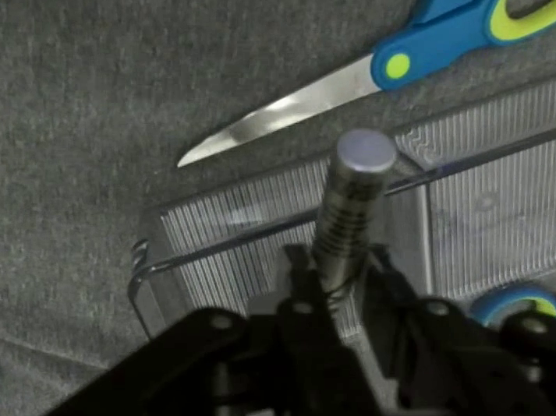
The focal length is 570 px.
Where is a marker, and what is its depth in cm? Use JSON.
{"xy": [350, 209], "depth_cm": 15.0}
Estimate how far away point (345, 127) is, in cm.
24.1
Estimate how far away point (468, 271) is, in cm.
29.5
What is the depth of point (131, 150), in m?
0.23
